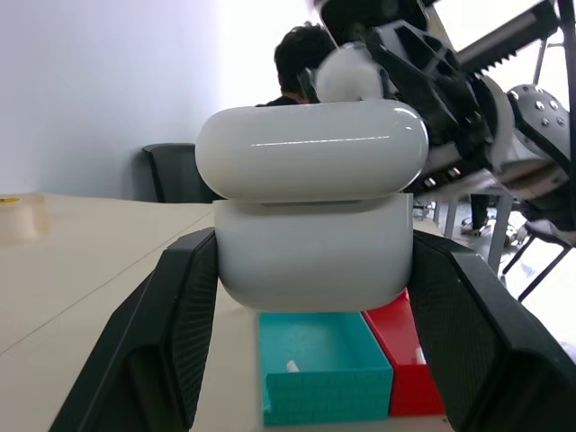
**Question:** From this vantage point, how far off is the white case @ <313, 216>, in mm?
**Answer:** About 87 millimeters.

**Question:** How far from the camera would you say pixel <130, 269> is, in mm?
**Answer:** About 428 millimeters.

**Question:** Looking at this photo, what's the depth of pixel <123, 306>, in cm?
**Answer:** About 6.6 centimeters.

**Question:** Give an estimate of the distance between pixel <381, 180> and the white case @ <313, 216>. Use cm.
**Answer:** About 1.8 centimeters.

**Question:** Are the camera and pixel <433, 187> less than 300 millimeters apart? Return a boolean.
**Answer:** True

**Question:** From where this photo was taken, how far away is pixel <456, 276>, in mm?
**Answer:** About 70 millimeters.

